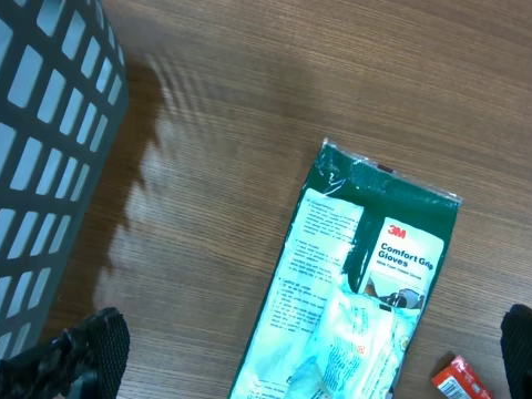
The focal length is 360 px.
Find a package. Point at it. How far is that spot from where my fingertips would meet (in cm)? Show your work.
Where the fingertips would meet: at (312, 327), depth: about 9.5 cm
Package: at (370, 232), depth: about 30.1 cm
Ahead = object depth - fingertip depth = 30.1 - 9.5 = 20.6 cm
Right of the fingertips: about 4.6 cm
Down from the fingertips: about -0.7 cm
Distance = sqrt(ahead^2 + right^2 + down^2) = sqrt(20.6^2 + 4.6^2 + (-0.7)^2) = 21.1 cm
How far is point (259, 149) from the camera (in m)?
0.313
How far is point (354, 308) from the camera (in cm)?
26.2
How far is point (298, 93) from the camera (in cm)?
32.4
